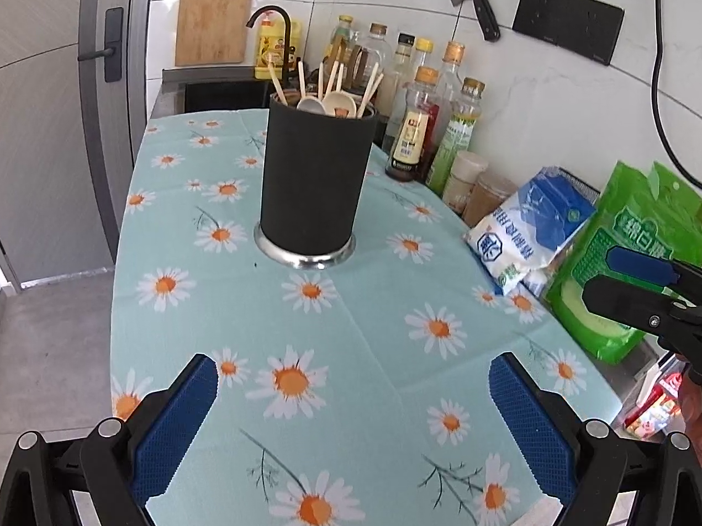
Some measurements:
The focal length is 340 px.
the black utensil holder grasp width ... 99 millimetres
